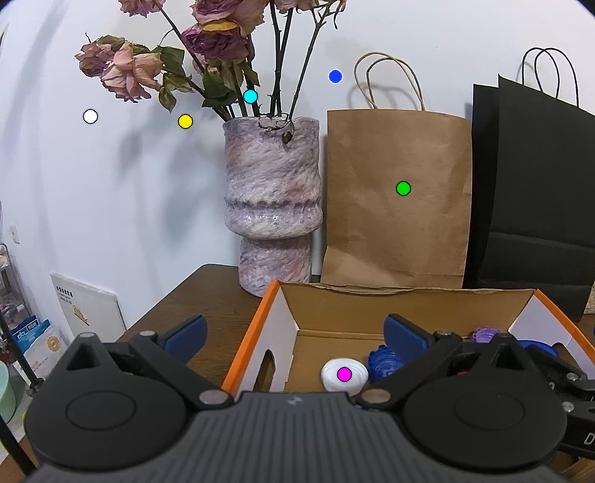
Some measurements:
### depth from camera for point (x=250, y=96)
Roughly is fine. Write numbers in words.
Two hundred ninety-four millimetres

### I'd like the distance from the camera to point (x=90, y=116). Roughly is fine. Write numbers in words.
Four hundred seventy-eight millimetres

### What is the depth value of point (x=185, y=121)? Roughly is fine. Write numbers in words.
Four hundred thirty-nine millimetres

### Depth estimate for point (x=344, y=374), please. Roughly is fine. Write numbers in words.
Two hundred twenty-nine millimetres

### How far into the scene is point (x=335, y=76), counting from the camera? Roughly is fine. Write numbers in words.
Three hundred sixty millimetres

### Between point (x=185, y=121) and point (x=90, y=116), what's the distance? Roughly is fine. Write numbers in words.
Three hundred fifteen millimetres

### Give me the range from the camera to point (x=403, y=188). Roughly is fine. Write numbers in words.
Three hundred thirty-five millimetres

